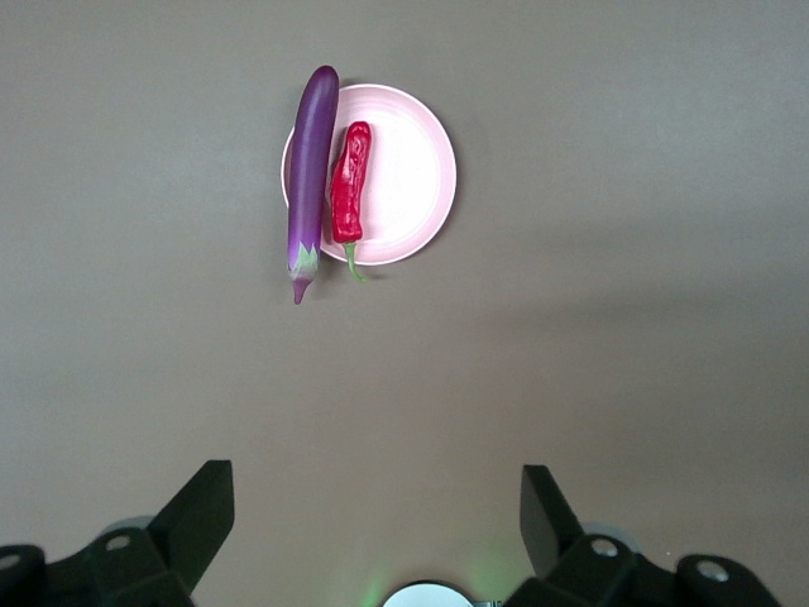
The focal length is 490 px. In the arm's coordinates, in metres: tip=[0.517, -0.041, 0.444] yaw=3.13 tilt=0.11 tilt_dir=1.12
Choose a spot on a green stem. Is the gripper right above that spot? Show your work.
Green stem: pixel (349, 245)
Going straight down, the gripper lands at: (417, 290)
Offset right in the image ≈ -0.077 m
Offset up in the image ≈ 0.058 m
Image right, in the arm's axes = (cos(yaw), sin(yaw)) = (cos(3.13), sin(3.13)) = (-1.000, 0.012)
Image up, in the arm's axes = (-sin(yaw), cos(yaw)) = (-0.012, -1.000)
Move = offset right × image right + offset up × image up = -0.077 × (-1.000, 0.012) + 0.058 × (-0.012, -1.000) = (0.076, -0.059) m
New position = tip + move = (0.517, -0.041) + (0.076, -0.059) = (0.593, -0.100) m
Distance to move = √(0.076² + (-0.059)²) = 0.096 m
Lined up (within 0.02 m)? 0.096 ≥ 0.02, so no
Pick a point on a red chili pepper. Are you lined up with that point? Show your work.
Red chili pepper: pixel (349, 171)
Going straight down, the gripper lands at: (417, 290)
Offset right in the image ≈ -0.071 m
Offset up in the image ≈ 0.140 m
Image right, in the arm's axes = (cos(yaw), sin(yaw)) = (cos(3.13), sin(3.13)) = (-1.000, 0.012)
Image up, in the arm's axes = (-sin(yaw), cos(yaw)) = (-0.012, -1.000)
Move = offset right × image right + offset up × image up = -0.071 × (-1.000, 0.012) + 0.140 × (-0.012, -1.000) = (0.069, -0.141) m
New position = tip + move = (0.517, -0.041) + (0.069, -0.141) = (0.586, -0.182) m
Distance to move = √(0.069² + (-0.141)²) = 0.157 m
Lined up (within 0.02 m)? 0.157 ≥ 0.02, so no
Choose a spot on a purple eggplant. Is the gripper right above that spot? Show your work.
Purple eggplant: pixel (312, 132)
Going straight down, the gripper lands at: (417, 290)
Offset right in the image ≈ -0.103 m
Offset up in the image ≈ 0.178 m
Image right, in the arm's axes = (cos(yaw), sin(yaw)) = (cos(3.13), sin(3.13)) = (-1.000, 0.012)
Image up, in the arm's axes = (-sin(yaw), cos(yaw)) = (-0.012, -1.000)
Move = offset right × image right + offset up × image up = -0.103 × (-1.000, 0.012) + 0.178 × (-0.012, -1.000) = (0.101, -0.179) m
New position = tip + move = (0.517, -0.041) + (0.101, -0.179) = (0.618, -0.220) m
Distance to move = √(0.101² + (-0.179)²) = 0.206 m
Lined up (within 0.02 m)? 0.206 ≥ 0.02, so no
